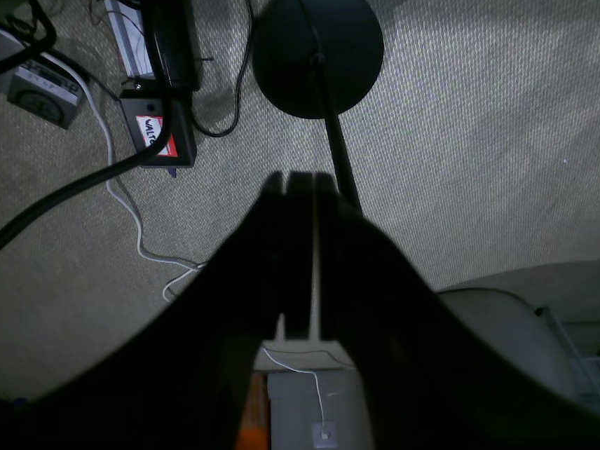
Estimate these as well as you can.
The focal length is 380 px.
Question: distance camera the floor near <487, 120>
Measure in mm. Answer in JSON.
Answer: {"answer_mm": 404}

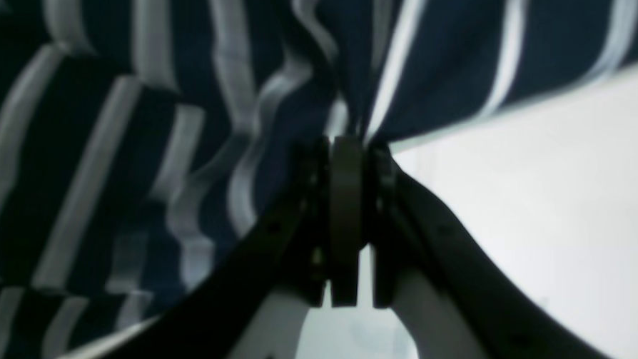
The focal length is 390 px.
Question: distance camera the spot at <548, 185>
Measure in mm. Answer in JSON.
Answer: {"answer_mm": 155}

